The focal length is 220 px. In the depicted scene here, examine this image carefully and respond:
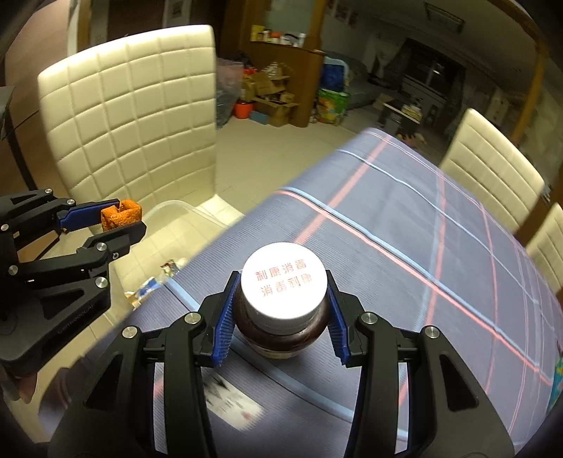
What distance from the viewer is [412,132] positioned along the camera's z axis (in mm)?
2646

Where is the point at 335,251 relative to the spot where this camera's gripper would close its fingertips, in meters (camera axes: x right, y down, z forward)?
(0.053, -0.011, 0.082)

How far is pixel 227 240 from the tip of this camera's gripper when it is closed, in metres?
0.092

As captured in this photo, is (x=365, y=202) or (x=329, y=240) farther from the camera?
(x=365, y=202)

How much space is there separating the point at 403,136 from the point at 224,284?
11.128ft

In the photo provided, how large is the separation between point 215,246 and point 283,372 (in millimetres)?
126

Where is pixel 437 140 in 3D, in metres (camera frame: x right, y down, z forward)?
(3.315, -1.811, 3.442)

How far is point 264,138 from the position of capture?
1911mm

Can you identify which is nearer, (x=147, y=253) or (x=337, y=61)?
(x=147, y=253)

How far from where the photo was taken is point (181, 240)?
0.482 metres

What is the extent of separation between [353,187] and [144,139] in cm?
41.9

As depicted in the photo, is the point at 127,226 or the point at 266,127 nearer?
the point at 127,226

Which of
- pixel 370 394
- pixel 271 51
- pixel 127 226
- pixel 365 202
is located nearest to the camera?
pixel 370 394

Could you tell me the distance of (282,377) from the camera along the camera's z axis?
0.129m

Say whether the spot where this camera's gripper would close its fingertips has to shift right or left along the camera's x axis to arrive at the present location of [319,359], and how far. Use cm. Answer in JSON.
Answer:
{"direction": "right", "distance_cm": 2.8}

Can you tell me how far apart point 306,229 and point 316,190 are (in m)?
0.068

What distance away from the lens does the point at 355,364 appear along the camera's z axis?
6.1 centimetres

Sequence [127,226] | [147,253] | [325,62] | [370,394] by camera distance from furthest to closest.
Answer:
[325,62]
[147,253]
[127,226]
[370,394]

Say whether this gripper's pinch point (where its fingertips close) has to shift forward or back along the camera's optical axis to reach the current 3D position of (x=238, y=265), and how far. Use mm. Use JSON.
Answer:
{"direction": "forward", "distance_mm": 55}

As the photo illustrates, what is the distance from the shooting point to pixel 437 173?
1.335 feet

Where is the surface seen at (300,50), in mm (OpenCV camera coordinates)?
(192, -1709, 1603)

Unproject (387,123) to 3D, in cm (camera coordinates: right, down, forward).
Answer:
(156.6, -150.4, 265.3)

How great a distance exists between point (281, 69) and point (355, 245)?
2.260 metres

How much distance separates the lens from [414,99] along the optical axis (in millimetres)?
4027

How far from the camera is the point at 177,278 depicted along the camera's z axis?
16.9 cm

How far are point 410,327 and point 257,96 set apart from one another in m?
2.333

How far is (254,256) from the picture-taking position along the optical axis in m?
0.076
